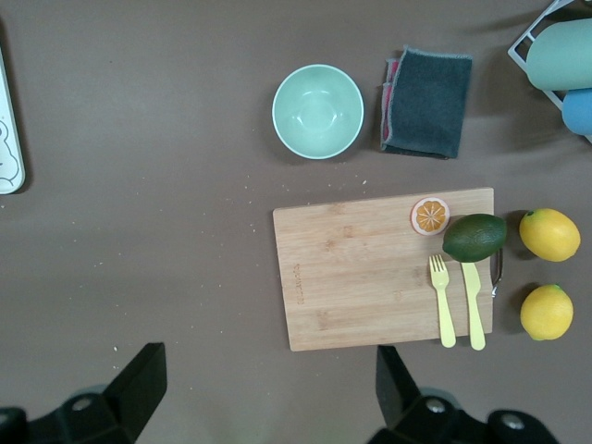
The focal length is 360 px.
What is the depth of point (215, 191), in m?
0.549
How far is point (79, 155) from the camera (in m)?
0.542
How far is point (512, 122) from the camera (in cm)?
51.6
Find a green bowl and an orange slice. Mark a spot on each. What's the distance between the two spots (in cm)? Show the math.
Green bowl: at (317, 110), depth ≈ 50.6 cm
Orange slice: at (430, 215), depth ≈ 52.8 cm
Gap in the image plane ≈ 22.4 cm
Depth gap = 52.8 - 50.6 = 2.2 cm
Distance = sqrt(gap in the image plane^2 + depth gap^2) = sqrt(22.4^2 + 2.2^2) = 22.5 cm
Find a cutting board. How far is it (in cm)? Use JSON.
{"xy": [356, 282], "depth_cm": 55.8}
